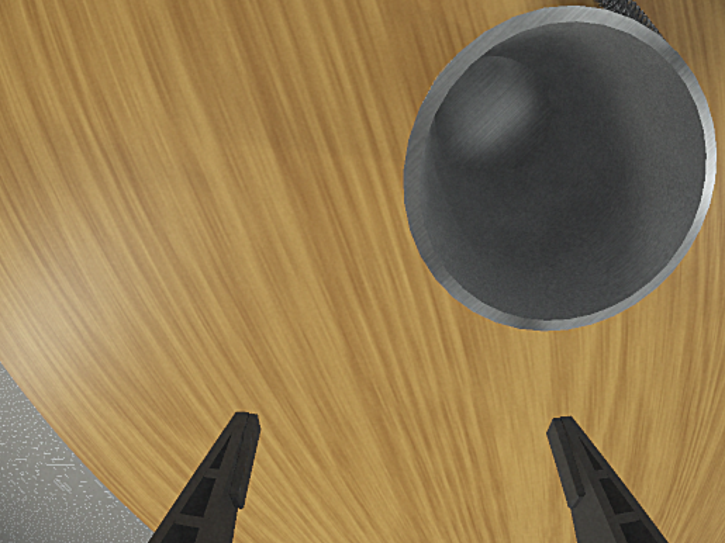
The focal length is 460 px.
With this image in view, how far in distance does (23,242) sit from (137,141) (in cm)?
9.6

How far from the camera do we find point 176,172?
0.17 m

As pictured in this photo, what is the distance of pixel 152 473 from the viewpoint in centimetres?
27.8

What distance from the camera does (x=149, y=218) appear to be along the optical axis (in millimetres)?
183

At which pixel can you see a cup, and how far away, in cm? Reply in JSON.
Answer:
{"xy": [559, 168], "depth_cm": 14.1}

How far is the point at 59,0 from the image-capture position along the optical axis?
0.447 feet

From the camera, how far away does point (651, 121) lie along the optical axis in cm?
9.2

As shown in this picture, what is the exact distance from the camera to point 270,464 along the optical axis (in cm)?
25.9

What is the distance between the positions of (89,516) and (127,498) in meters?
2.44

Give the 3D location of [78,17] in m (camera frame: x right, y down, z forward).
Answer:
(-0.116, -0.102, 0.141)

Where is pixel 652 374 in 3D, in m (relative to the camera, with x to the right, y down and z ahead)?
(0.159, 0.058, 0.213)

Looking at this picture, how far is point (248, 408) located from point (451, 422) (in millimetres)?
109

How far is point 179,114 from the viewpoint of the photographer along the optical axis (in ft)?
0.53

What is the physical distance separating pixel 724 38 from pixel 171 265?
0.851ft

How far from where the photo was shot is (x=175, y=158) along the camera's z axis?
0.17 metres
